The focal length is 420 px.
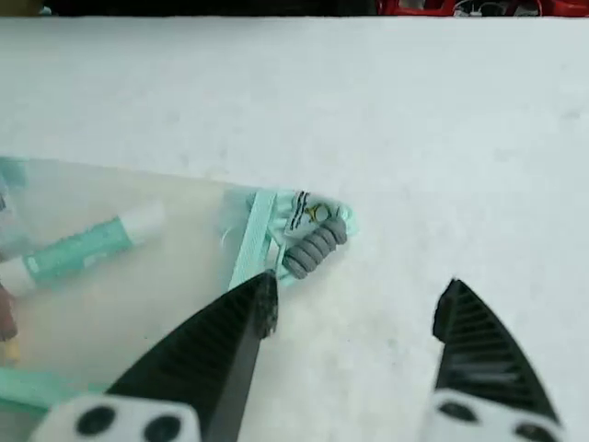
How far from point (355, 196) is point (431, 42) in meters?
0.206

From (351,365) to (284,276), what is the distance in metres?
0.057

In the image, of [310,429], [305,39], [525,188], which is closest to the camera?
[310,429]

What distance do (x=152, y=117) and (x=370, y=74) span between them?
0.182 metres

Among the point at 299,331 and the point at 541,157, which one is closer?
the point at 299,331

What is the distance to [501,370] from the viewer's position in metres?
0.088

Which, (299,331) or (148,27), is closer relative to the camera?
(299,331)

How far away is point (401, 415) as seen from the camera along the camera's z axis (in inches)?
7.56

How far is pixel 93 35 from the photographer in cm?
38.5

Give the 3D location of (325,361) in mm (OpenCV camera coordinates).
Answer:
(18, 72, 206)

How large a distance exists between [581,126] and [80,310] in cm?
36.5

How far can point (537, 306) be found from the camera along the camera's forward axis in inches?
8.95

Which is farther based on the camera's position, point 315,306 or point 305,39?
point 305,39

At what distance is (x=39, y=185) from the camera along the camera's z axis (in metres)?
0.272

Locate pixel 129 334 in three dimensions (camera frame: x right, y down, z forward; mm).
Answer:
(-81, 61, 213)

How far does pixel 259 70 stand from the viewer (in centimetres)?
35.4

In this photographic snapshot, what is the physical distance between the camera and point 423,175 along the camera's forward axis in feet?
0.931

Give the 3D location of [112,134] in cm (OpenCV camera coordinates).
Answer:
(-12.7, -5.7, 30.2)

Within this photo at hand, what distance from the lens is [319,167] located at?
0.937 ft

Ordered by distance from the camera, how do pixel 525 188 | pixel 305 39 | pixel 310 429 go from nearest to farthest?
pixel 310 429, pixel 525 188, pixel 305 39

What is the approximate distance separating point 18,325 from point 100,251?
0.173ft

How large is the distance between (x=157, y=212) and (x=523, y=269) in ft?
0.713

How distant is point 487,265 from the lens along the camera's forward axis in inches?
9.52
